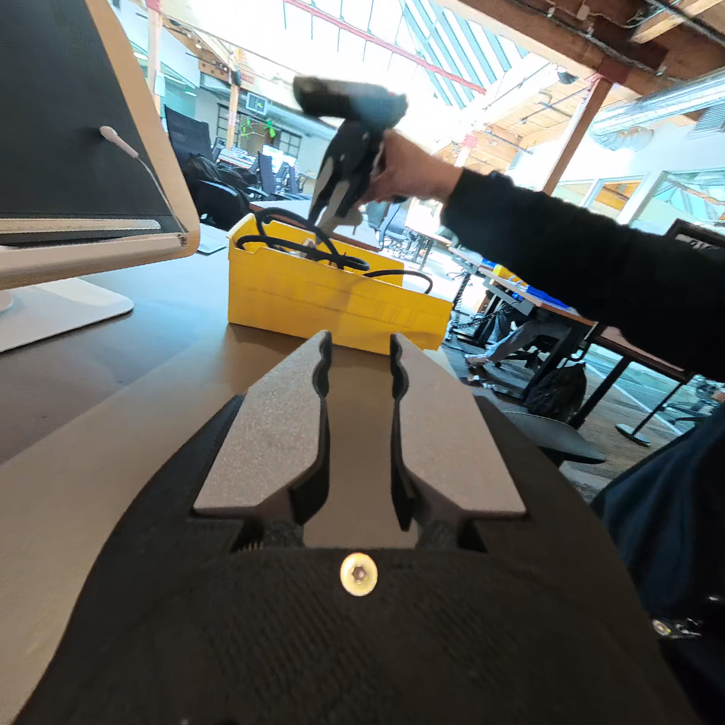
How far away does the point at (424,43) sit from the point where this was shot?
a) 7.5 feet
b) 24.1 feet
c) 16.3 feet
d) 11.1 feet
c) 16.3 feet
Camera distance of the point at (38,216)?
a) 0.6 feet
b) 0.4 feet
a) 0.6 feet
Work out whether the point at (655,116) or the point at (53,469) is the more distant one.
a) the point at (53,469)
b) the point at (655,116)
b) the point at (655,116)
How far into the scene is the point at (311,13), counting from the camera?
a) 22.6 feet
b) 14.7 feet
b) 14.7 feet
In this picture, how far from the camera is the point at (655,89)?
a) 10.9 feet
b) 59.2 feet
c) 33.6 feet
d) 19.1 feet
a) 10.9 feet
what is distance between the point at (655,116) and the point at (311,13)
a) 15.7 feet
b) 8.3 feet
a) 15.7 feet
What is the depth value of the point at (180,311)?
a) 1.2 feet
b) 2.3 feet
a) 1.2 feet
